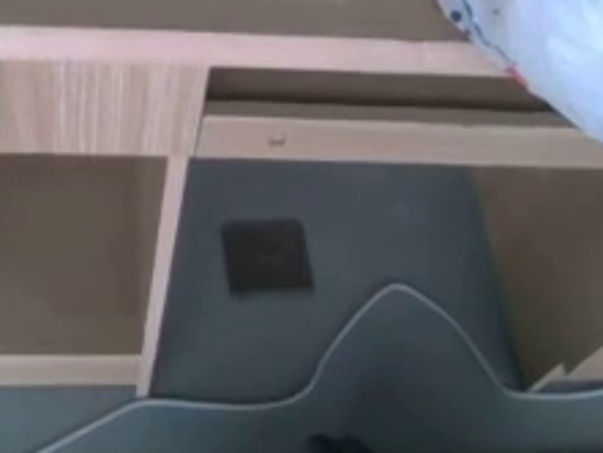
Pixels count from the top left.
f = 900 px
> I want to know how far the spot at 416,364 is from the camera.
I'd estimate 1135 millimeters.
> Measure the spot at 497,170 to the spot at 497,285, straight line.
149 millimeters
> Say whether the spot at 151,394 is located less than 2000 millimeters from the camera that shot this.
yes
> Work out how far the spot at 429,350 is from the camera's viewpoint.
Roughly 1147 millimeters from the viewpoint.
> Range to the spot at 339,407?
About 1084 millimeters.
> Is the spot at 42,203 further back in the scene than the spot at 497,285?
no
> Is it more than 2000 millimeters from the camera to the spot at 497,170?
no
